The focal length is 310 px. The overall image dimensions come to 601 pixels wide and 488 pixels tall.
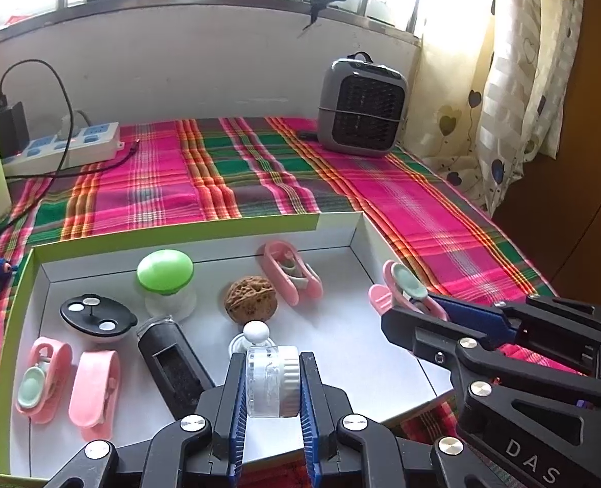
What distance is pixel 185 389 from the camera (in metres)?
0.124

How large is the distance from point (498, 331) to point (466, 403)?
60 mm

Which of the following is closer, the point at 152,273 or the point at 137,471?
the point at 137,471

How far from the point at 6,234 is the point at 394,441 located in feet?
1.082

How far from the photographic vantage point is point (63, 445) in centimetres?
9.8

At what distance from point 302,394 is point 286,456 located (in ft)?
0.115

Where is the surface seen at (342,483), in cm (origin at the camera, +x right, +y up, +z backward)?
(1.2, -5.7, -6.0)

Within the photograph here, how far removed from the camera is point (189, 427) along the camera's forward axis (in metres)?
0.068

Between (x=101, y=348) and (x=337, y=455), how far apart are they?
0.145 m

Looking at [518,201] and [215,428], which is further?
[518,201]

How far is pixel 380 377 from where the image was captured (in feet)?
0.561

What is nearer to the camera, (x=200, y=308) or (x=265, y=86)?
(x=200, y=308)

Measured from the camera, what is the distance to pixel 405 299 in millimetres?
142

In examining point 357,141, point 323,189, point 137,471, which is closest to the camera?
point 137,471

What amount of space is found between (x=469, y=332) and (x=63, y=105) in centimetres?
60.5

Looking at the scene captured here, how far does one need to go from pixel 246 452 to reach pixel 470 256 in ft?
0.923

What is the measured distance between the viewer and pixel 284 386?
9.8 cm

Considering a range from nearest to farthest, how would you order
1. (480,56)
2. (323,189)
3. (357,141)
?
1. (323,189)
2. (357,141)
3. (480,56)

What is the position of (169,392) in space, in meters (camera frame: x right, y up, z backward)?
(-0.059, -0.066, -0.121)

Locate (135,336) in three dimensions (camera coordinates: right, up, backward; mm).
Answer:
(-95, -52, -159)

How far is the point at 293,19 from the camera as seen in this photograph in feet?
1.541

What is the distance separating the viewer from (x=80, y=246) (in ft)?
0.541

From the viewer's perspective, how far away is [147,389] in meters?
0.137
